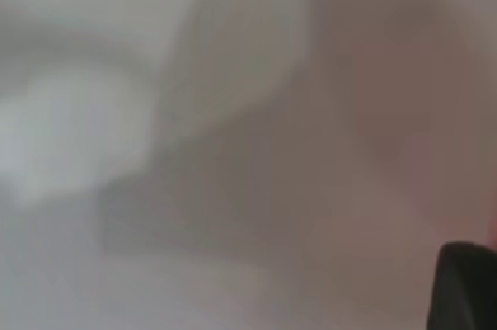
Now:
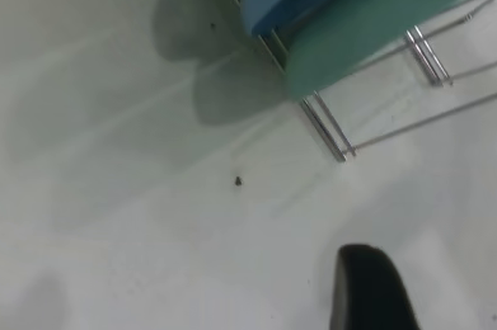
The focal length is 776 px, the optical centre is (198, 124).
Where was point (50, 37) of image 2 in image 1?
out of view
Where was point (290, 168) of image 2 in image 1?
out of view
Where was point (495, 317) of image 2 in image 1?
out of view
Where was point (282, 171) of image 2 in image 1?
out of view
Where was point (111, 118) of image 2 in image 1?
out of view
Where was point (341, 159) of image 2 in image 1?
out of view
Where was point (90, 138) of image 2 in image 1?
out of view
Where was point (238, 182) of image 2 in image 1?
out of view
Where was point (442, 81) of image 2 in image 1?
out of view
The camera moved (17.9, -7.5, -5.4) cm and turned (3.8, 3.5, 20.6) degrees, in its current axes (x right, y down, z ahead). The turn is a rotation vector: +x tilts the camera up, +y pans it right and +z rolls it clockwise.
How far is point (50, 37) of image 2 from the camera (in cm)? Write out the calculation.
Match in image 1: out of view, so can't triangulate
Estimated depth ~ 35.2 cm
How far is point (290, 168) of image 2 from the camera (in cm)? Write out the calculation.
Match in image 1: out of view, so can't triangulate
Estimated depth ~ 39.2 cm
